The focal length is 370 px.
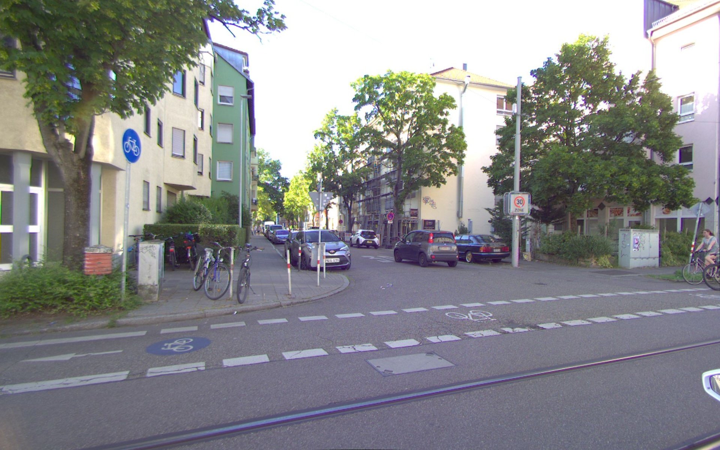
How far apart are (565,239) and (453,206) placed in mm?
16847

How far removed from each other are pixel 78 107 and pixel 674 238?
23387 millimetres

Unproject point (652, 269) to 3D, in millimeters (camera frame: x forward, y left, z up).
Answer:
(14732, -11558, -1580)

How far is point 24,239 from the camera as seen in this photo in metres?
8.47

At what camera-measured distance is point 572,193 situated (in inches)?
655

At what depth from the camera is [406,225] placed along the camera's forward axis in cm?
3586

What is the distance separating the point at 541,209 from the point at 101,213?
2629 centimetres

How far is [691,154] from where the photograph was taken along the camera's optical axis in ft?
65.8

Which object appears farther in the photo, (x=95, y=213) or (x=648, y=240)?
(x=648, y=240)

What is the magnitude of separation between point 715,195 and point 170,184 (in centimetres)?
2793

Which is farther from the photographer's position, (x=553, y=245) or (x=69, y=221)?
(x=553, y=245)

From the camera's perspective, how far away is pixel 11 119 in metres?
8.07

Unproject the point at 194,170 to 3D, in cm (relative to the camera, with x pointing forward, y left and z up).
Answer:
(1881, 860, 281)

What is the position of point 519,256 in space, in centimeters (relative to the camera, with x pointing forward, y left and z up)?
(1949, -828, -147)

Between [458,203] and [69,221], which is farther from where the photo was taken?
[458,203]

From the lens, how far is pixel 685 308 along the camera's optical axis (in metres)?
7.39

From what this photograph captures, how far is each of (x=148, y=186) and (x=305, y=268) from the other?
7181mm

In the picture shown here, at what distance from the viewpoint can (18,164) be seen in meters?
8.36

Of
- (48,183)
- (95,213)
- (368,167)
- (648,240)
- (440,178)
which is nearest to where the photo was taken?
(95,213)

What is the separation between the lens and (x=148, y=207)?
1441cm

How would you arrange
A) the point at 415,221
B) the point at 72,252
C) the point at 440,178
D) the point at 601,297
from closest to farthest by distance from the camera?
1. the point at 72,252
2. the point at 601,297
3. the point at 440,178
4. the point at 415,221

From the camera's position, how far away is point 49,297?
593 cm

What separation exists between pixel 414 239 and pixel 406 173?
13.8m
